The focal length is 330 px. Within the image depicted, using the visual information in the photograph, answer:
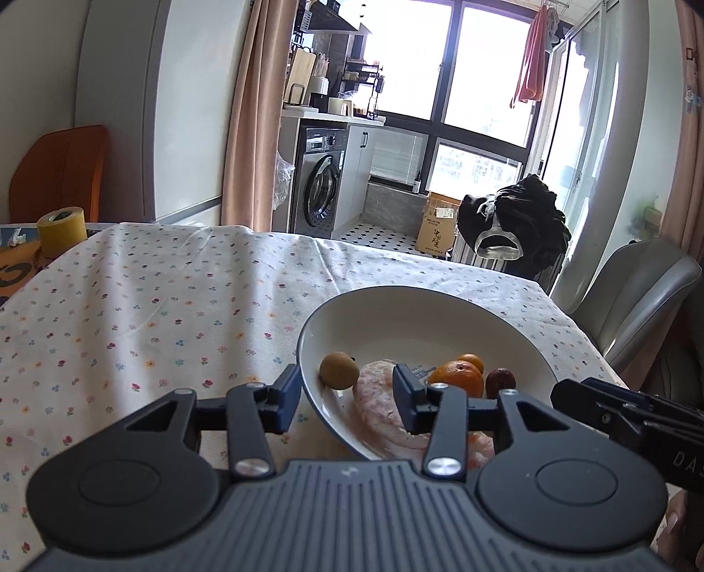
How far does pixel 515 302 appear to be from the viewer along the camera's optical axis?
16.09 inches

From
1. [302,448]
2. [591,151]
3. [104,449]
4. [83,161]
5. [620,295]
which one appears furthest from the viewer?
[591,151]

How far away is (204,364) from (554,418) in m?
0.232

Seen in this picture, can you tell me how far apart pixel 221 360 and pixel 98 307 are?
14.2 centimetres

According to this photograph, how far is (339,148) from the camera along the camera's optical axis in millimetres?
1878

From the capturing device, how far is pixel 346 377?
203 millimetres

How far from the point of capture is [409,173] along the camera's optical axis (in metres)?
2.655

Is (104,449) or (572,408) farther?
(572,408)

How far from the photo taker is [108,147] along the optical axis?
29.38 inches

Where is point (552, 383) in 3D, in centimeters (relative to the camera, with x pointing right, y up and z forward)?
(16.4, -7.2, 21.7)

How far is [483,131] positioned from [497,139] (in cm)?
12.9

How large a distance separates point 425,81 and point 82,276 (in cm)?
279.1

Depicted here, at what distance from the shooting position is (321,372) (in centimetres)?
20.6

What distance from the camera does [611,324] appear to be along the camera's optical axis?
0.846m

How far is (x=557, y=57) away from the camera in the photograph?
1348mm

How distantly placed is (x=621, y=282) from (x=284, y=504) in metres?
1.250

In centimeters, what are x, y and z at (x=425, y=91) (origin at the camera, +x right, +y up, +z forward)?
(64.5, 167.8, 229.5)

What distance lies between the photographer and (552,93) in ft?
5.040

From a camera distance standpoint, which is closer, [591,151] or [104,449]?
[104,449]

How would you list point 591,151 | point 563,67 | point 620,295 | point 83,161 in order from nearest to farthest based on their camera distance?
point 83,161
point 620,295
point 591,151
point 563,67

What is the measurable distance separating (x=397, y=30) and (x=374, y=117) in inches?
34.18

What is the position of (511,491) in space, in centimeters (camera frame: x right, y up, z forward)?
(3.1, -3.7, 4.7)

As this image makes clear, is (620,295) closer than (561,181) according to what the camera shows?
Yes
